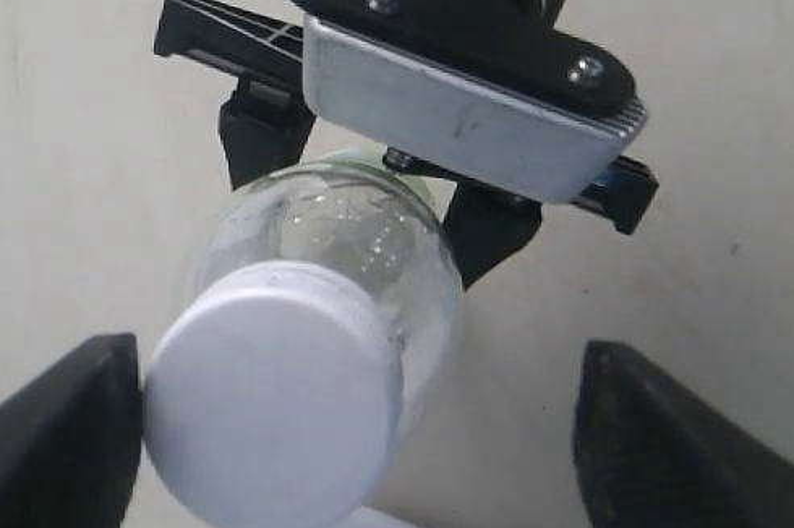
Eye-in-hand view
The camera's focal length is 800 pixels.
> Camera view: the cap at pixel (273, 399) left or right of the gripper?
Left.
